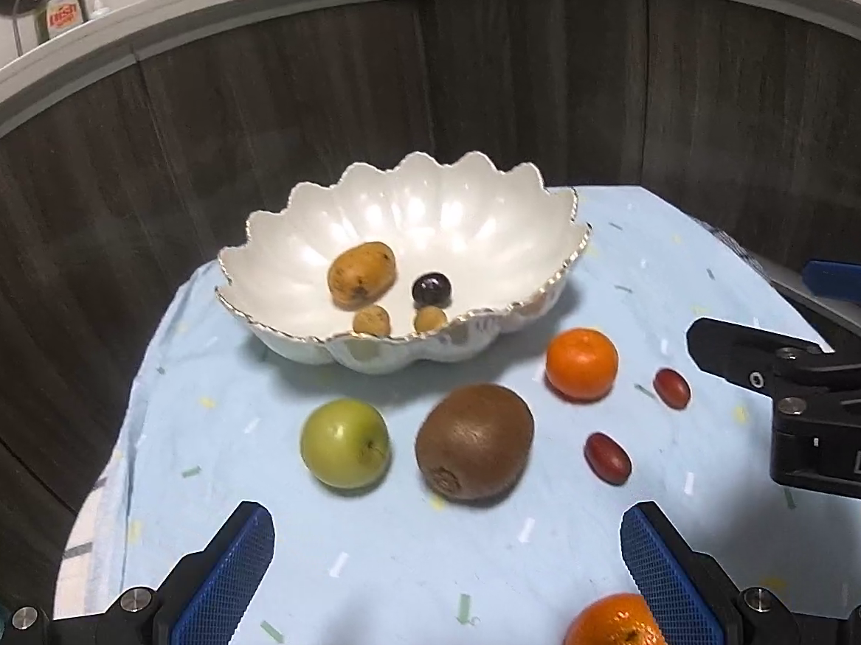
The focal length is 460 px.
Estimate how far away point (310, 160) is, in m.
0.573
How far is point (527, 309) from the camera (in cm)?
26.2
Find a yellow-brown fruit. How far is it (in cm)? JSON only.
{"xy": [362, 273], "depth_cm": 32.9}
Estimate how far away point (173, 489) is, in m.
0.245
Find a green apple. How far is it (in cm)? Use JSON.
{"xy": [346, 443], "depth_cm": 22.0}
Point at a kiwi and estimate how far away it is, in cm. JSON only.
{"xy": [474, 441], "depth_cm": 20.7}
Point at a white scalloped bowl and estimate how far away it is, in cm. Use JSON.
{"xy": [512, 211], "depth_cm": 38.4}
